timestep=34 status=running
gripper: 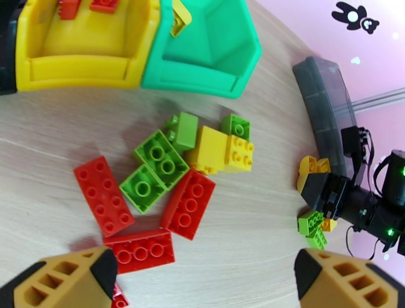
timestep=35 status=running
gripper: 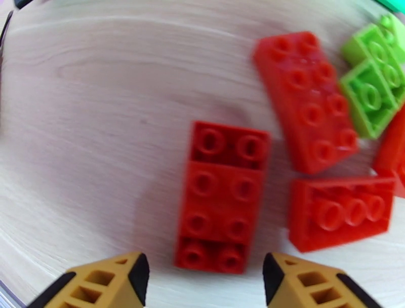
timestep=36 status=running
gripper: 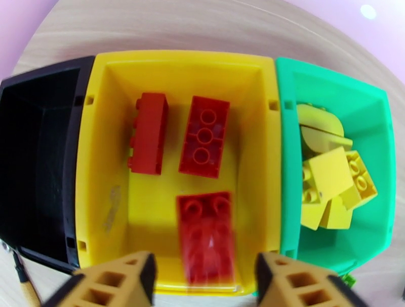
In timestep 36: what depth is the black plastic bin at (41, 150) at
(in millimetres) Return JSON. {"result_mm": 182}
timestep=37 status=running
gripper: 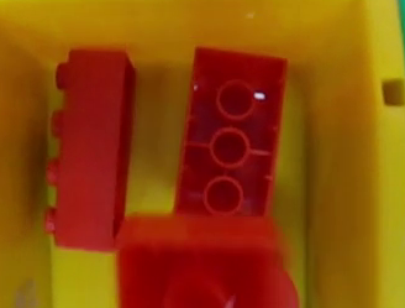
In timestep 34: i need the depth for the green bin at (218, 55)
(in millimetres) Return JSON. {"result_mm": 254}
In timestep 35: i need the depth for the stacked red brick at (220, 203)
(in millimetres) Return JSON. {"result_mm": 82}
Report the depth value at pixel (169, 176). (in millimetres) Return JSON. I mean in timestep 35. {"result_mm": 102}
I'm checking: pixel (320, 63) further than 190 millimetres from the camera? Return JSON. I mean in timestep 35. {"result": false}
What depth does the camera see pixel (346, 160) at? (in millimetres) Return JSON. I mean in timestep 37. {"result_mm": 144}
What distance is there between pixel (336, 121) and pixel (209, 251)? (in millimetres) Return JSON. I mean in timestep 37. {"result_mm": 75}
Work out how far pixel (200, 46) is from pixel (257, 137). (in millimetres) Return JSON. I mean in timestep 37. {"result_mm": 34}
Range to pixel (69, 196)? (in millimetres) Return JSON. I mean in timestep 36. {"result_mm": 107}
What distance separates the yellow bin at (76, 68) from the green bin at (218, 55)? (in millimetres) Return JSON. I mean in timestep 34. {"result_mm": 179}
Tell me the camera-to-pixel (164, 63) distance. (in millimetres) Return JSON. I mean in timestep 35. {"result_mm": 101}
